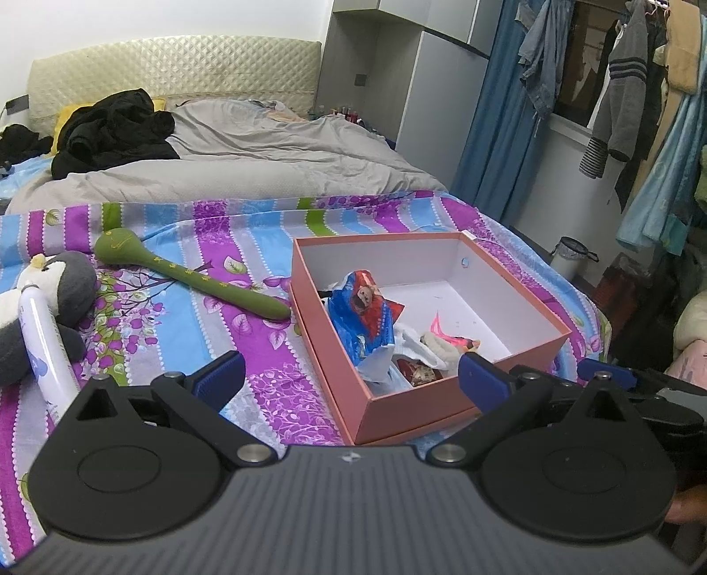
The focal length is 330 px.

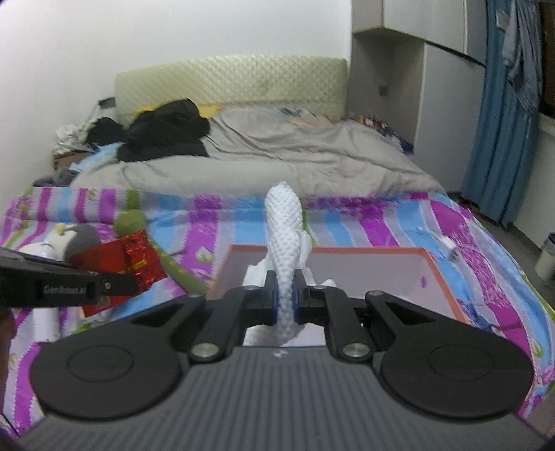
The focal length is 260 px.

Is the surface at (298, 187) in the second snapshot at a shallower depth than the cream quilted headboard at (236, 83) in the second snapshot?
Yes
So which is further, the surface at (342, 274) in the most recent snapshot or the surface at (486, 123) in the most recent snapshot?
The surface at (486, 123) in the most recent snapshot
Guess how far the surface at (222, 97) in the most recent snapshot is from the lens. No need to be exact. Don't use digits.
One hundred seventy-four centimetres
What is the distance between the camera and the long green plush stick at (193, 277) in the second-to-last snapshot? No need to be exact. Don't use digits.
Fifty-three centimetres
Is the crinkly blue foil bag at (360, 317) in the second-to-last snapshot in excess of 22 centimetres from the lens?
Yes
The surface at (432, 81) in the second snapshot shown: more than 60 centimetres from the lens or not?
Yes
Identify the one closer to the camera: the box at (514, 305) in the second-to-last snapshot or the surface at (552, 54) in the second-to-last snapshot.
The box at (514, 305) in the second-to-last snapshot
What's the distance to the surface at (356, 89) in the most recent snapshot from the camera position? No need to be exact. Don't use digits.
One hundred eighty-five centimetres
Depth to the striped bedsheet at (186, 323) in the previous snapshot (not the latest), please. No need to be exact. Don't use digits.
Forty-seven centimetres
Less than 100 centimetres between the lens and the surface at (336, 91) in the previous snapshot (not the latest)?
No
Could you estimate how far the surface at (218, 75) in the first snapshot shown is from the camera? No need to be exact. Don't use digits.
One hundred fifty-three centimetres
